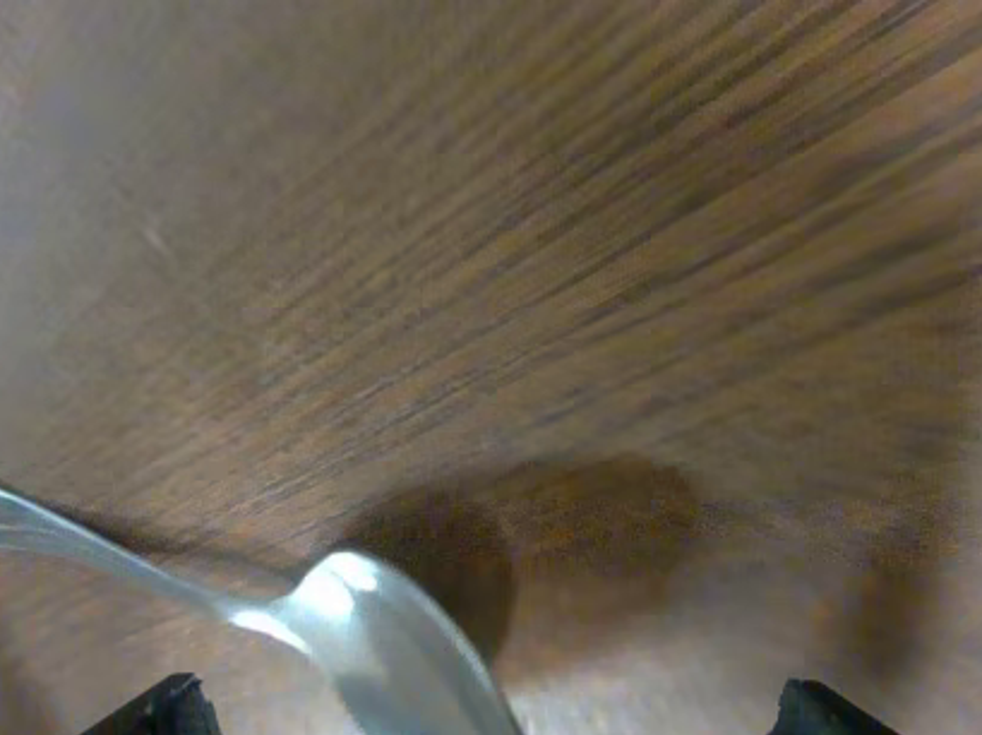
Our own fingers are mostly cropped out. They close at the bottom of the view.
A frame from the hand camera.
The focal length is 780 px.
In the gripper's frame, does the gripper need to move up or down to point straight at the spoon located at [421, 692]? Go down.
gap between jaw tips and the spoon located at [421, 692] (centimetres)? Something like 4.2cm.
